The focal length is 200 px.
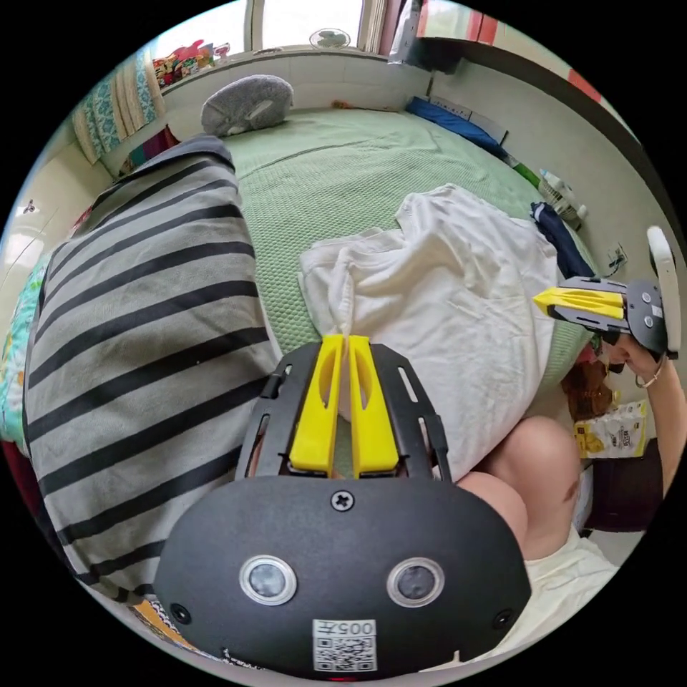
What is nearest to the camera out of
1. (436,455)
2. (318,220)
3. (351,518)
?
(351,518)

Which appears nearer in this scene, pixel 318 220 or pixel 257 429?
pixel 257 429

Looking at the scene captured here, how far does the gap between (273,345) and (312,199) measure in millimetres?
251

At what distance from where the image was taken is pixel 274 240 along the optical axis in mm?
228

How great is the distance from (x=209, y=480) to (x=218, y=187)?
0.661ft

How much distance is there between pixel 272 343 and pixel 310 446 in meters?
0.102

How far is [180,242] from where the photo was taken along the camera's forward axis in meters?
0.092

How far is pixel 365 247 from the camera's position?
0.239 meters

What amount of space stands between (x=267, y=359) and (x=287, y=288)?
11.3cm

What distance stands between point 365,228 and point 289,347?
0.191 meters

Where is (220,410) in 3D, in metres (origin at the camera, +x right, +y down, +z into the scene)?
(-0.073, 0.035, 0.099)

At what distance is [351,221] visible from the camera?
25.1 cm

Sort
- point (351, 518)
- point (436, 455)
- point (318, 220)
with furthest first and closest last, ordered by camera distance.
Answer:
point (318, 220) > point (436, 455) > point (351, 518)

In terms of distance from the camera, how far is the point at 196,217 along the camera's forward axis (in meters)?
0.098

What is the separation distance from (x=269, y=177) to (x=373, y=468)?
448mm

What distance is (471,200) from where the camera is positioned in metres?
0.288

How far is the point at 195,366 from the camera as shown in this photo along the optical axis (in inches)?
3.70

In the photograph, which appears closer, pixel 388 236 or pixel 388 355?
pixel 388 355

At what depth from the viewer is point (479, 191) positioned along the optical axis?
12.33 inches

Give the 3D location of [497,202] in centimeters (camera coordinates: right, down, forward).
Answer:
(34.6, -33.6, 30.6)

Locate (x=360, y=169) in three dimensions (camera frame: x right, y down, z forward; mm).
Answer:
(28, -350, 297)

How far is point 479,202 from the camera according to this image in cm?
28.7
